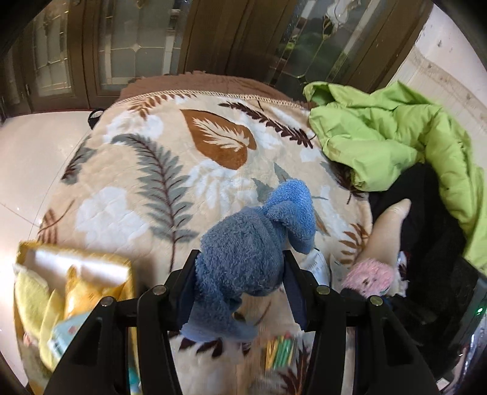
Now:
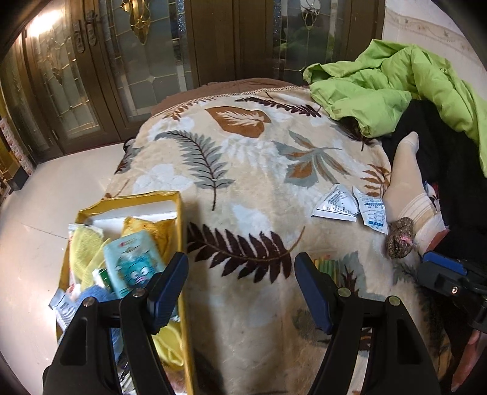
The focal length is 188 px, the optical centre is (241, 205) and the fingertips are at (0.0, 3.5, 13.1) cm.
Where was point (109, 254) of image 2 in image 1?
[61, 337]
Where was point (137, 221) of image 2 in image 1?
[83, 284]
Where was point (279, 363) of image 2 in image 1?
out of view
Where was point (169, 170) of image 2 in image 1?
[120, 200]
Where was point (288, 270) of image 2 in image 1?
[246, 349]
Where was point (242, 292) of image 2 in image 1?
[200, 365]
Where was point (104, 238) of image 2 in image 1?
[49, 290]
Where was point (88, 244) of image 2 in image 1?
[34, 299]
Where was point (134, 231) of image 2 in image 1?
[81, 305]
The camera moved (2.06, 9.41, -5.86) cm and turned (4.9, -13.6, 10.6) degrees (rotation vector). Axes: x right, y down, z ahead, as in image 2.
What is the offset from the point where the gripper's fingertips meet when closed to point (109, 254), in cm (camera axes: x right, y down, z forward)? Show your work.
In image 1: (61, 337)
Lens distortion: too large to triangulate
Depth by eye ≈ 14.2 cm
Right of the camera ≈ -12.7 cm
Down from the camera ≈ 4.7 cm
Offset = (right, down, depth) - fingertips = (-12.7, 4.7, 14.2) - (0.0, 3.5, 13.1) = (-12.7, 1.2, 1.1) cm
Between the fingers? no
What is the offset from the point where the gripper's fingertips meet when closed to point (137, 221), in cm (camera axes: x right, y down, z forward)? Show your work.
In image 1: (83, 284)
Lens distortion: too large to triangulate
Depth by eye ≈ 20.3 cm
Right of the camera ≈ -12.7 cm
Down from the camera ≈ 1.9 cm
Offset = (right, down, depth) - fingertips = (-12.7, 1.9, 20.3) - (0.0, 3.5, 13.1) = (-12.7, -1.6, 7.2) cm
Between the fingers? no
